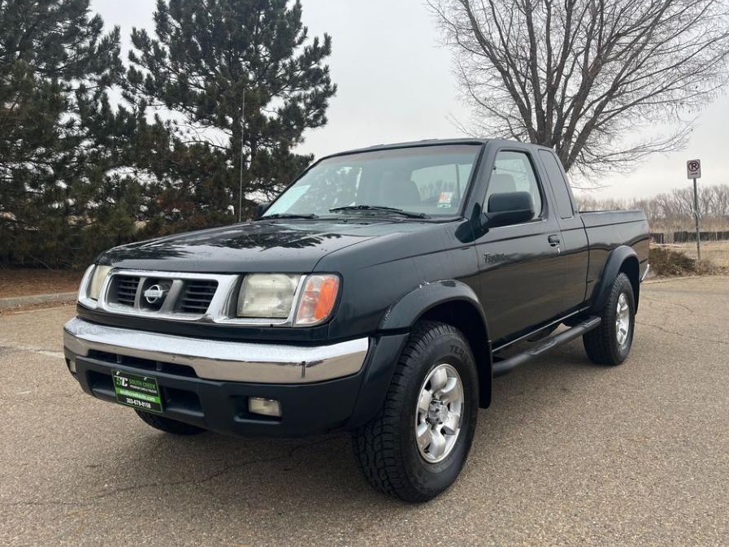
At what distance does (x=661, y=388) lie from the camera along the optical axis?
4.35m

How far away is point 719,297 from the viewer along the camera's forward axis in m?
9.46

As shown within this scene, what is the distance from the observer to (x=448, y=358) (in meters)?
2.72

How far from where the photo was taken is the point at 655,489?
8.94ft

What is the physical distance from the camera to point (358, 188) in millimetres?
3710

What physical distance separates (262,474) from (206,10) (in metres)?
15.1

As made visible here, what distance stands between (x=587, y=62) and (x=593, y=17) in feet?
4.06

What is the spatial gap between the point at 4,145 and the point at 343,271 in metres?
9.40

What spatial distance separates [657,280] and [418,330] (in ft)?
39.5

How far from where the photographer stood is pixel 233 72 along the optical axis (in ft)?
50.8

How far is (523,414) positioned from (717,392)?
1567 mm

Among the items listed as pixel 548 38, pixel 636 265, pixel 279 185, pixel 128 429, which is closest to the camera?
pixel 128 429

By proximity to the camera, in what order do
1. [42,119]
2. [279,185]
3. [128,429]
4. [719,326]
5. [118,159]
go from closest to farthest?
[128,429] → [719,326] → [42,119] → [118,159] → [279,185]

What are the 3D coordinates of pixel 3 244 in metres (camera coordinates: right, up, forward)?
(-6.10, 0.50, 9.89)

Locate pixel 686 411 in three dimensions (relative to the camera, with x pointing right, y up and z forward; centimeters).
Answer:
(215, -92, 381)

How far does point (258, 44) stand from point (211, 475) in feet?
48.0

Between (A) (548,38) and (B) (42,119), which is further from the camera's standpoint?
(A) (548,38)

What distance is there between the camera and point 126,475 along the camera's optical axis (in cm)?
304

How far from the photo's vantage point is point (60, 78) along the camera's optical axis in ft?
41.6

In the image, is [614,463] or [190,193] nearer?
[614,463]

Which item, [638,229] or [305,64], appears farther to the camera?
[305,64]

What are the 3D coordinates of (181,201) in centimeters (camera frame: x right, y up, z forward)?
(-407, 161, 1291)

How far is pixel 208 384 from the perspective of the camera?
2272mm
